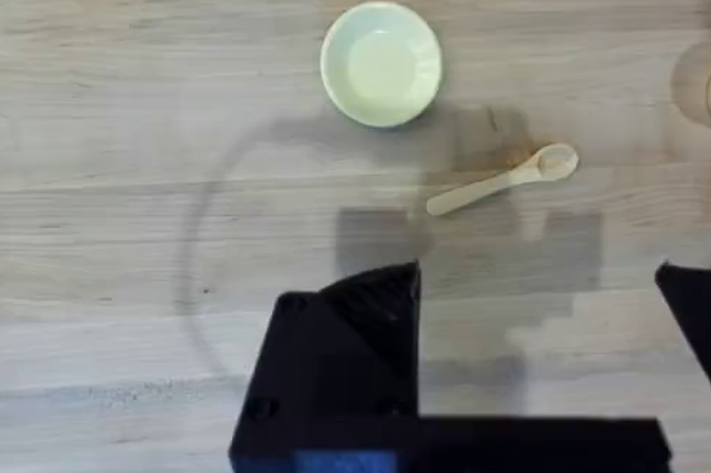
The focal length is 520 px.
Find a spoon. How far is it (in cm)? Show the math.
Pixel: (549, 166)
Edge pixels: (425, 205), (576, 155)
Span in pixels = sqrt((576 - 425)^2 + (205 - 155)^2) = 159 px
Real span ≈ 11.2 cm
Depth = focal length * real span / span in pixels = 520 * 11.2 / 159 = 36.6 cm
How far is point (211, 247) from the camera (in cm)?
36.3
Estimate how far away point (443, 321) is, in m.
0.380
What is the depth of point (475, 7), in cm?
35.5
